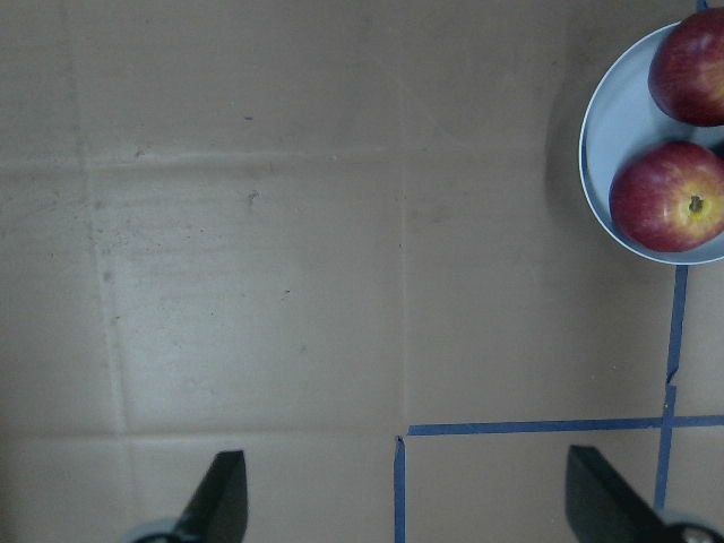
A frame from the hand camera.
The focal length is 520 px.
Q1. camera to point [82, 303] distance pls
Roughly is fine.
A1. 17 inches

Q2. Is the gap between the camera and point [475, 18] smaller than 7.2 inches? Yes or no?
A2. no

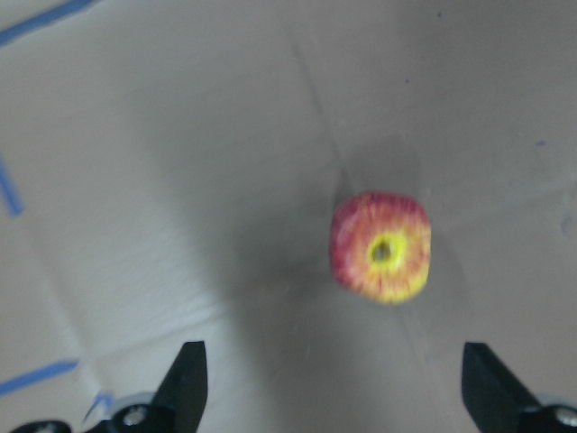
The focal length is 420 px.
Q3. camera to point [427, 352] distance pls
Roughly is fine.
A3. 13 inches

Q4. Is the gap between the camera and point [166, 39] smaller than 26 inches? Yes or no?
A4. yes

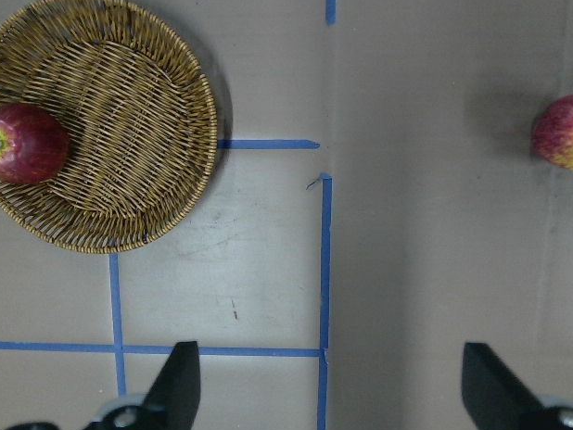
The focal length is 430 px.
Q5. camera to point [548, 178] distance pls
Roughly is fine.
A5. 18 inches

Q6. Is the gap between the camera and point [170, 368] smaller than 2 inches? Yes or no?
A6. no

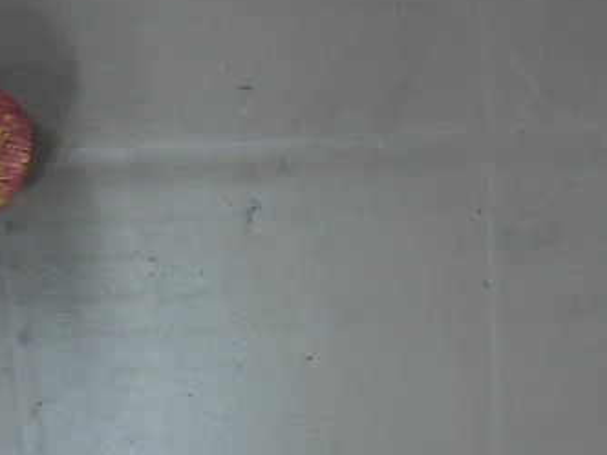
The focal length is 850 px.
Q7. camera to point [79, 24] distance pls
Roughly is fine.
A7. 17 inches

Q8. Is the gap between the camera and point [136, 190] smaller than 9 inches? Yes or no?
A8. no

